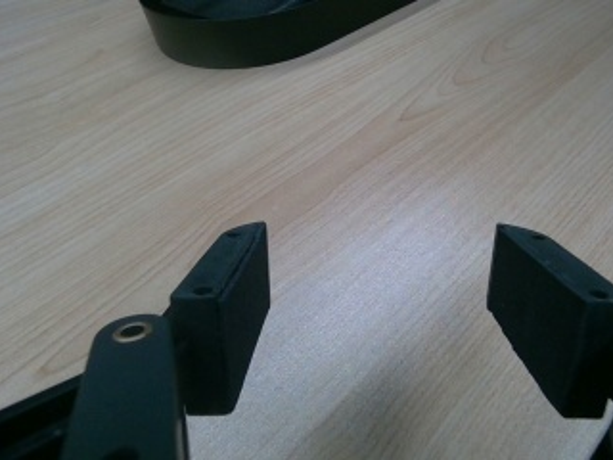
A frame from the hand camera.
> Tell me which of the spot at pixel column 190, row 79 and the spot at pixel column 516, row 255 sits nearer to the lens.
the spot at pixel column 516, row 255
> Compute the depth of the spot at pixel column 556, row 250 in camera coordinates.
roughly 3.2 inches
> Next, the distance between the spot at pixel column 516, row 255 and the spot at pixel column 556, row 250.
roughly 0.3 inches
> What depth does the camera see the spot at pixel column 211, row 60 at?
roughly 10.6 inches
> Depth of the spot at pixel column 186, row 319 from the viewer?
roughly 2.9 inches
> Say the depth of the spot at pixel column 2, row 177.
roughly 8.9 inches
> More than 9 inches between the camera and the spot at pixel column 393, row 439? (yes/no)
no
